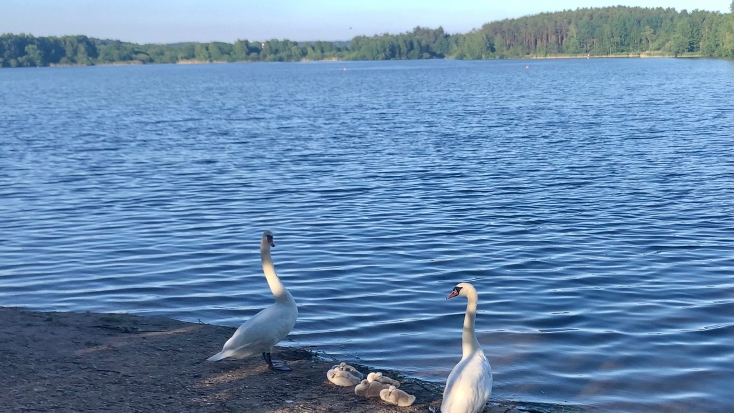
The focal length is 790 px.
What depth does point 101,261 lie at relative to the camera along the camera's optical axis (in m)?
13.7

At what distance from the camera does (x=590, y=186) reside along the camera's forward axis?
2144 cm

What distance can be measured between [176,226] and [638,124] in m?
27.0

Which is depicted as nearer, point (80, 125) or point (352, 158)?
point (352, 158)

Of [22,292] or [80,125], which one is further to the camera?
[80,125]

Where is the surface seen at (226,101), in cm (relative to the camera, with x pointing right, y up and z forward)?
(-1172, 870, 6544)

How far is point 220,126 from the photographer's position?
1668 inches

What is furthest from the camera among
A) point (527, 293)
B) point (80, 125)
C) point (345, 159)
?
point (80, 125)

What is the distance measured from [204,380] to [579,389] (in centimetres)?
386

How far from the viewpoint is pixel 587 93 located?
63.6m

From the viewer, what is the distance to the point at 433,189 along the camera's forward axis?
2142 cm

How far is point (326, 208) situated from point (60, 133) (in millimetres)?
24454

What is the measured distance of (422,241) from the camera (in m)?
15.2

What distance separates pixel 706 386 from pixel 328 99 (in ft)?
196

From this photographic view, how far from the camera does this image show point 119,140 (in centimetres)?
3556

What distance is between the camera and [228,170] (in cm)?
2580

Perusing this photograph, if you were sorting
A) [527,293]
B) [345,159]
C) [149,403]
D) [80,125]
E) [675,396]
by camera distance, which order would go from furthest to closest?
[80,125]
[345,159]
[527,293]
[675,396]
[149,403]

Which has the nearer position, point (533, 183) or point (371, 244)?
point (371, 244)

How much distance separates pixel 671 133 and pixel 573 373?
27.1 meters

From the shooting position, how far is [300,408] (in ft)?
22.0

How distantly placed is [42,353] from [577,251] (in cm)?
960

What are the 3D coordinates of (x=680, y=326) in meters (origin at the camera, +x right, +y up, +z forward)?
(4.09, -1.56, 10.25)

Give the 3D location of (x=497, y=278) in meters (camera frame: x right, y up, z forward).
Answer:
(2.08, -1.15, 12.52)
